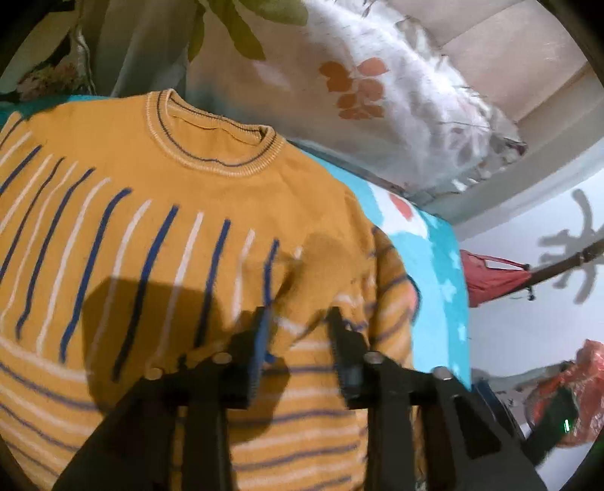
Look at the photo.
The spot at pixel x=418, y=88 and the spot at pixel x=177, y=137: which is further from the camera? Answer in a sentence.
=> Between the spot at pixel x=418, y=88 and the spot at pixel x=177, y=137, the more distant from the lens is the spot at pixel x=418, y=88.
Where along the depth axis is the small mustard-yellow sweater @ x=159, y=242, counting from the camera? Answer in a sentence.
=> By my estimate, the small mustard-yellow sweater @ x=159, y=242 is 12.9 cm from the camera.
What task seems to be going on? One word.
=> Folding
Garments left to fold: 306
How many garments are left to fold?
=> 306 garments
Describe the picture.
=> A black two-fingered gripper is at a mustard sweater with navy and white stripes, laid out on a teal patterned surface beside a pale fabric with a leaf print.
